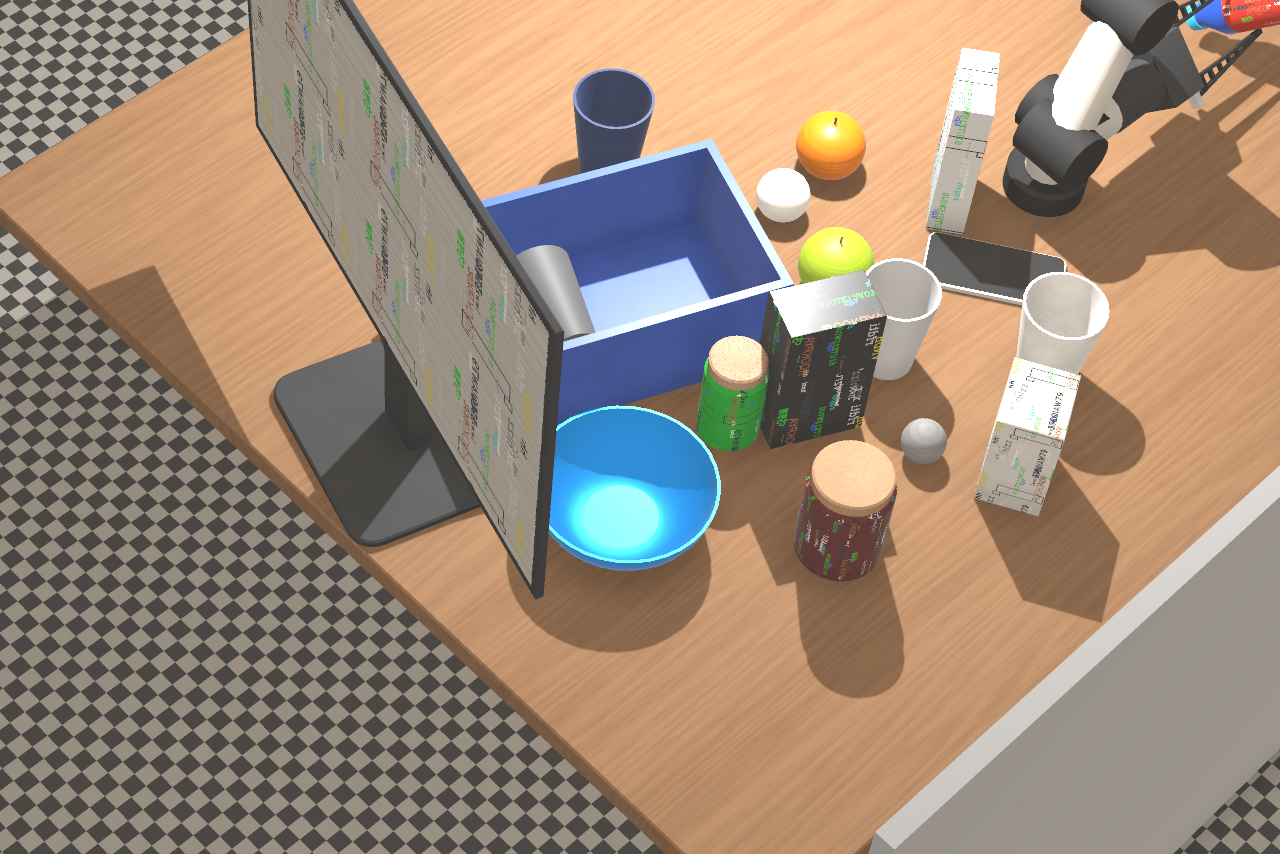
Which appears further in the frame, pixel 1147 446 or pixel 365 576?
pixel 365 576

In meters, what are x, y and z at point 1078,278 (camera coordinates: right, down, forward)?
(0.433, -0.147, 2.626)

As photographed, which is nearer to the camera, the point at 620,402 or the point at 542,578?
the point at 542,578

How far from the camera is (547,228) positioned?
105.52 inches

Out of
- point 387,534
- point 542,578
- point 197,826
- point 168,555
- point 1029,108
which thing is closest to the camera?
point 542,578

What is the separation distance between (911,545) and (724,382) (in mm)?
242

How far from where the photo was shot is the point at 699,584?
2515 mm

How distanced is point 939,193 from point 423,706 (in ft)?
2.918

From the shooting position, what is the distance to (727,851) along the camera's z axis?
235.2 centimetres

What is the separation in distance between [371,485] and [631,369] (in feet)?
0.907

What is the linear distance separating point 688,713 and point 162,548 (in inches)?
40.29

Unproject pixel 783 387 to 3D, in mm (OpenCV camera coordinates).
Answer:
(137, -38, 2532)

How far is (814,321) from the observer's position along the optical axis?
8.147 ft

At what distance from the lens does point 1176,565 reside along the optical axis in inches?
86.12

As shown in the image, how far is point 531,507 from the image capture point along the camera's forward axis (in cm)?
222.9

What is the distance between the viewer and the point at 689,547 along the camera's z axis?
2.477 metres

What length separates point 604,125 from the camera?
2798 millimetres
